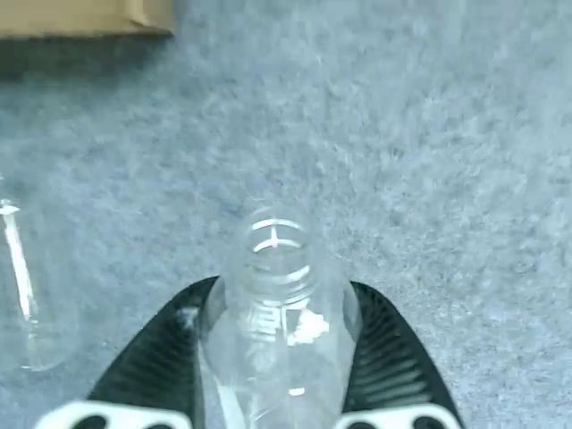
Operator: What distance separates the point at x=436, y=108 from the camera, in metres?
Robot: Estimated at 0.183 metres.
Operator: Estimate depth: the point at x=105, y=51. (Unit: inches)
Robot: Around 6.9 inches.
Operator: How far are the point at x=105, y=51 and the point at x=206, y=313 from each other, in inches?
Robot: Just about 5.1 inches.
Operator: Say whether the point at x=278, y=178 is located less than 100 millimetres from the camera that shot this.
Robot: No.
